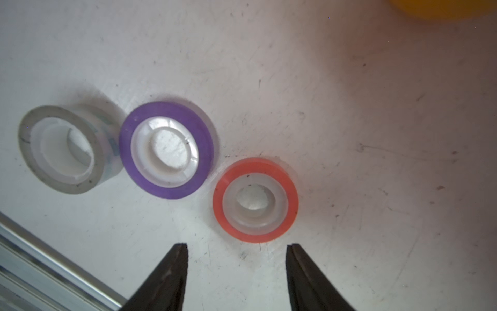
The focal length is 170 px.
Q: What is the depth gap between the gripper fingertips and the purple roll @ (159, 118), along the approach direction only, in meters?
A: 0.033 meters
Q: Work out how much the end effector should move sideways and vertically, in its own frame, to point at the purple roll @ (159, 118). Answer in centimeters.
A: Left: 4.7 centimeters, up: 6.1 centimeters
